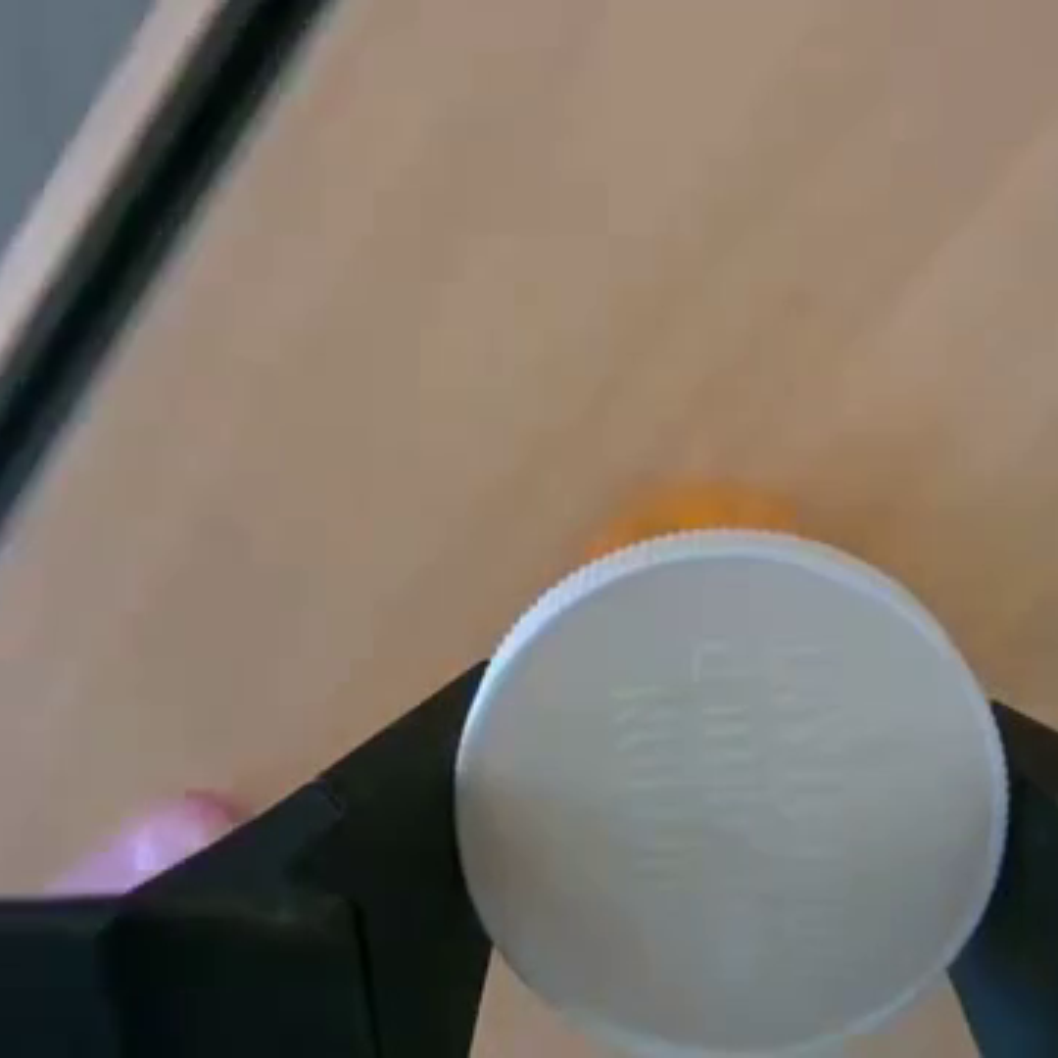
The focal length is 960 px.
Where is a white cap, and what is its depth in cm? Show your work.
Position in the image: (733, 794)
Edges: (499, 643), (957, 952)
Size in pixels = √((957 − 499)² + (952 − 643)²) = 552 px
True size ≈ 4.3 cm
Distance from the camera = focal length × true size ÷ size in pixels = 960 × 4.3 ÷ 552 = 7.5 cm
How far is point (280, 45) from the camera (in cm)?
15.3
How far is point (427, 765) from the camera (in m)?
0.078
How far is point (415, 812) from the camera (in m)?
0.072
